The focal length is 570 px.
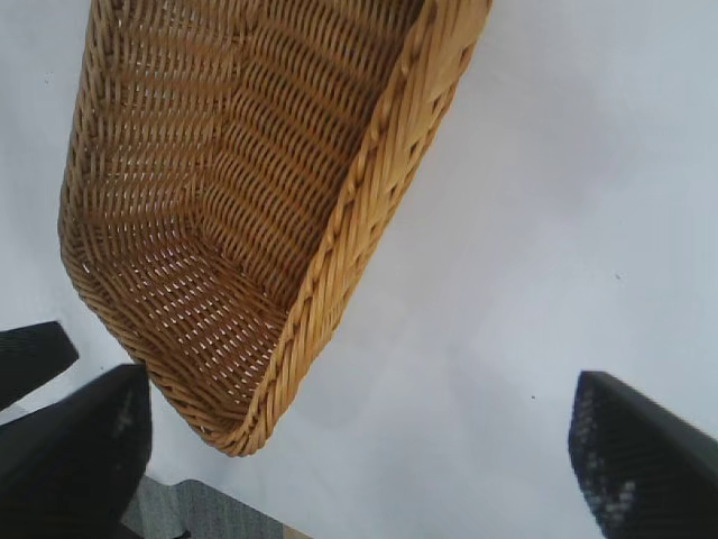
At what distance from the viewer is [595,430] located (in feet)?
0.36

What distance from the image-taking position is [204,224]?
1.236 ft

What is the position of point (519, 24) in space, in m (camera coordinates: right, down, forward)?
(0.066, -0.098, 0.245)

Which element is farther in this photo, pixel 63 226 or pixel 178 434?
pixel 178 434

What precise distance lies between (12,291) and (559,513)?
519 mm

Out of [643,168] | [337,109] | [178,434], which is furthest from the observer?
[178,434]

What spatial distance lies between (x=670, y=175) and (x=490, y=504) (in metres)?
0.18

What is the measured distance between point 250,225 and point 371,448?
0.15 meters

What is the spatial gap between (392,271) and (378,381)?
65 mm

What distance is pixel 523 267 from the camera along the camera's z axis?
26.5cm

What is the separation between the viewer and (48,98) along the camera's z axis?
466mm

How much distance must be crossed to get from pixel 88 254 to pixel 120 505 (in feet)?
0.83

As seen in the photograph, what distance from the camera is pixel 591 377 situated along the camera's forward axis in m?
0.11

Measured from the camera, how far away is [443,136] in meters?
0.28

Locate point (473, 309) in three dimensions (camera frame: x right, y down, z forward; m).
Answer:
(0.055, 0.026, 0.283)

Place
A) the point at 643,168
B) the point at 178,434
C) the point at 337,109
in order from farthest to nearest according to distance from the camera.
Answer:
the point at 178,434, the point at 337,109, the point at 643,168

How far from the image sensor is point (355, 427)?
339mm

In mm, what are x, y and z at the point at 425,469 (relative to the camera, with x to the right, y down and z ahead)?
(34, 117, 316)

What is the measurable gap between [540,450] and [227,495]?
0.827ft

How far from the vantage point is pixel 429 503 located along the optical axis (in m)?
0.32

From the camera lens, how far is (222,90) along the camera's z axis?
339 millimetres

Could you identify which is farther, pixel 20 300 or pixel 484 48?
pixel 20 300

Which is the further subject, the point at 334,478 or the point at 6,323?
the point at 6,323
